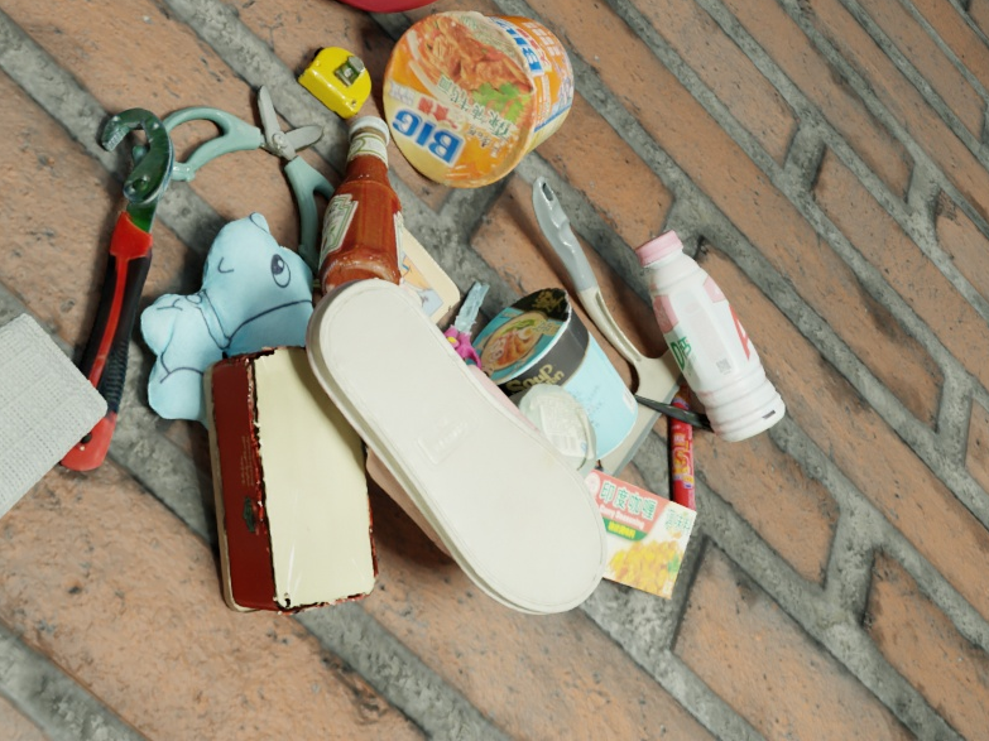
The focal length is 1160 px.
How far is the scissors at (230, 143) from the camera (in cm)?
90.3
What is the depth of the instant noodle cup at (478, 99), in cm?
101.9
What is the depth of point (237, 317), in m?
0.795
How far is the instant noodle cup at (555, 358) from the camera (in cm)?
95.3
